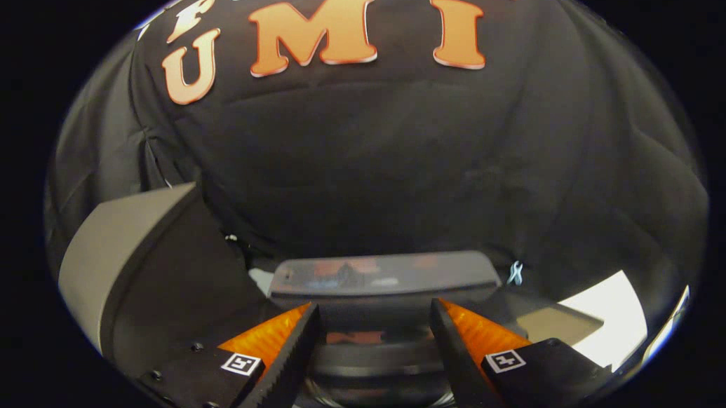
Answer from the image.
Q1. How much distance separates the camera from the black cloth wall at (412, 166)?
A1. 0.741 meters.

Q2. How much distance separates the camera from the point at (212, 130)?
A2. 0.651 meters.

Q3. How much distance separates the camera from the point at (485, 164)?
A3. 0.726 meters.

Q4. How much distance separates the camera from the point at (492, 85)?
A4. 0.538 meters.

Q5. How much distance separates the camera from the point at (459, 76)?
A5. 0.535 meters.

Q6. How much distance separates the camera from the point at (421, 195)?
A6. 0.813 meters.

